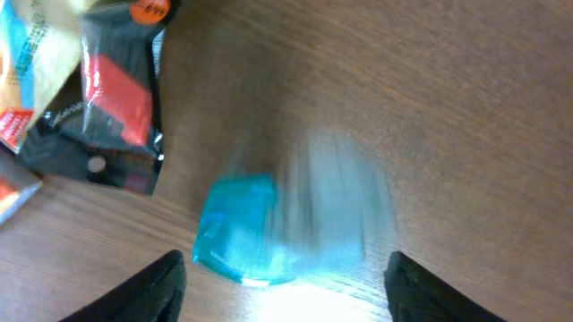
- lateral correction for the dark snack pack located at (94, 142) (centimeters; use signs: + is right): -12.4
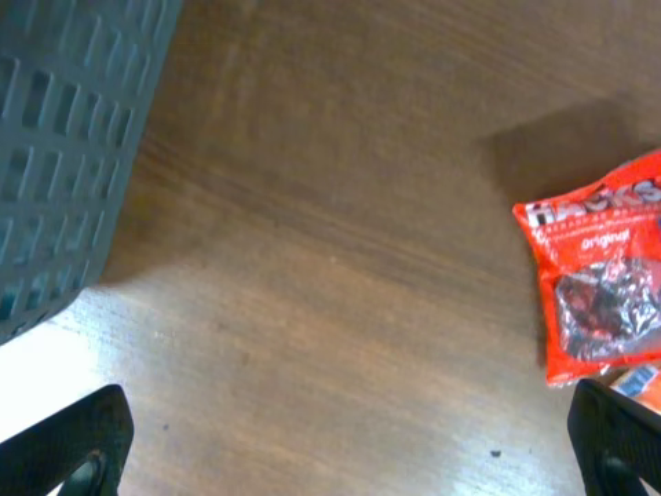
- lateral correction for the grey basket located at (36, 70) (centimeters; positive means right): -14.1
